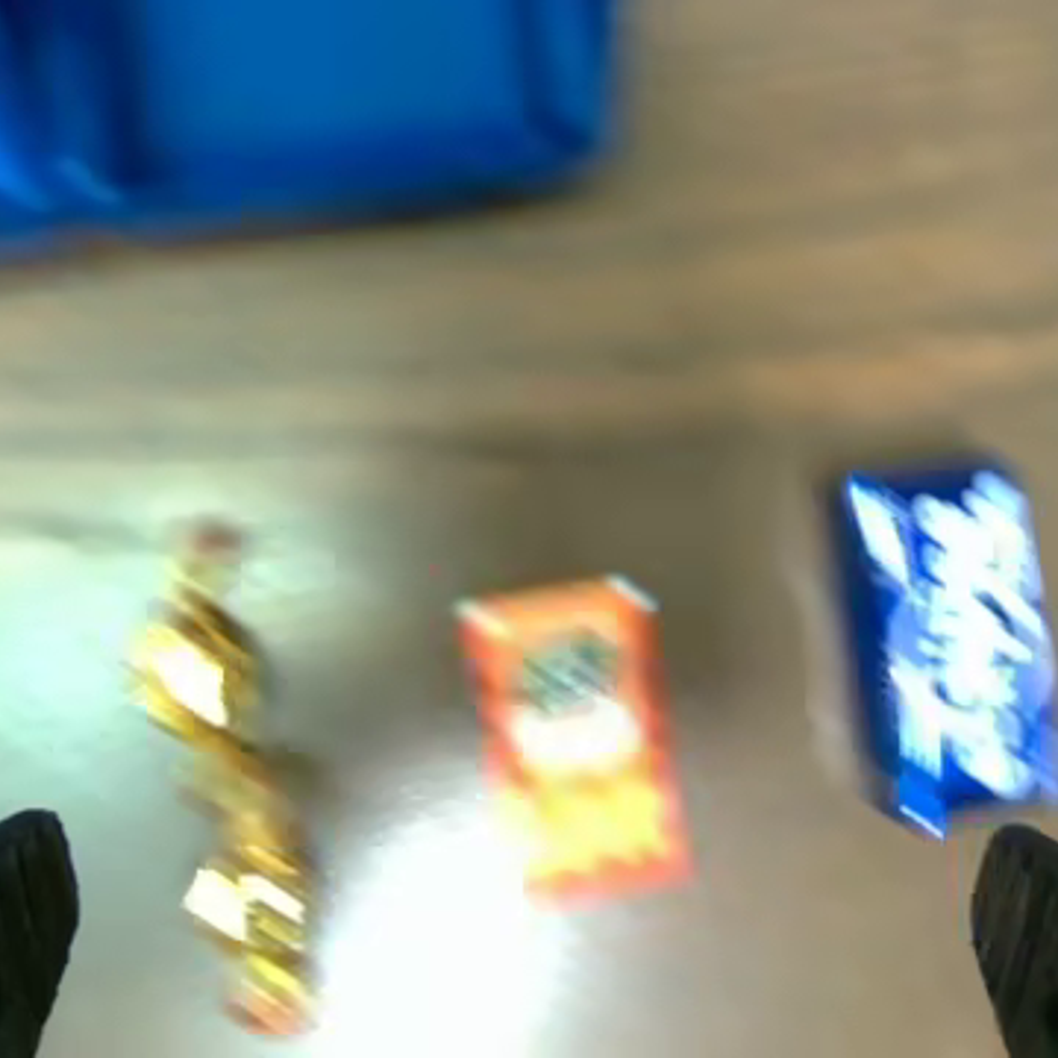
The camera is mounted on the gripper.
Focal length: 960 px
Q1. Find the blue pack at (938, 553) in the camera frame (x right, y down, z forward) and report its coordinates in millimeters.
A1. (95, 5, 207)

